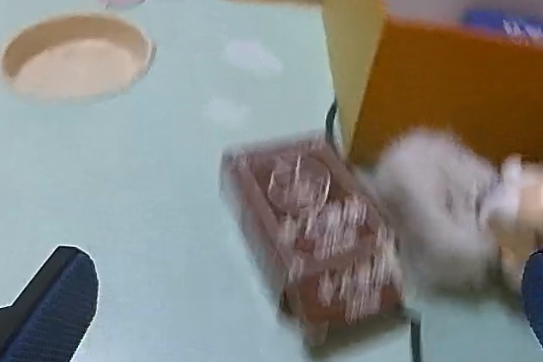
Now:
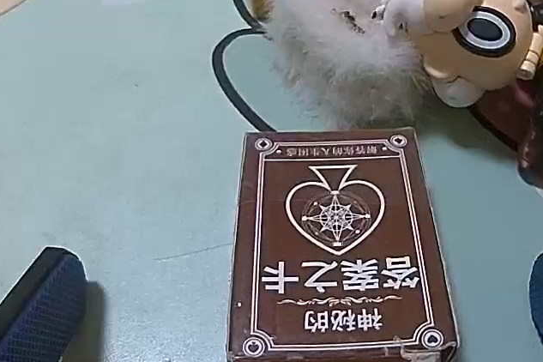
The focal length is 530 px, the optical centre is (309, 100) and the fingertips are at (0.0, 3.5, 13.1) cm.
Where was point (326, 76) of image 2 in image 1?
[419, 246]
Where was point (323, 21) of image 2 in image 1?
[428, 200]
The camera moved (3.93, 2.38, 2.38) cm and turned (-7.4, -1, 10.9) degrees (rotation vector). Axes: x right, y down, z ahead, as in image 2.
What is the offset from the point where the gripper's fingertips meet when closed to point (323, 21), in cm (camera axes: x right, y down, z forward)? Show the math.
Match in image 1: (428, 200)
Lens distortion: small
With the camera's turn undone = (428, 200) rotated by (7.4, 1, -10.9) degrees = (446, 106)
Parallax in x = 446 − 323 = 123 px
Pixels from centre = 446 − 309 = 137 px
Depth = (focal length × move right − pixels from centre × move ahead) / parallax = (530 × 3.93 − 137 × 2.38) / 123 = (2082.9 − 326.06) / 123 = 1756.84 / 123 = 14.3 cm
Right of the camera = (x − centre x) × depth / focal length = (323 − 309) × 14.3 / 530 = 0.4 cm
Down from the camera = (y − centre y) × depth / focal length = (21 − 100) × 14.3 / 530 = -2.1 cm
From the fingertips = (right, down, depth) − fingertips = (0.4, -2.1, 14.3) − (0.0, 3.5, 13.1) = (0.4, -5.6, 1.2) cm
Between the fingers? no
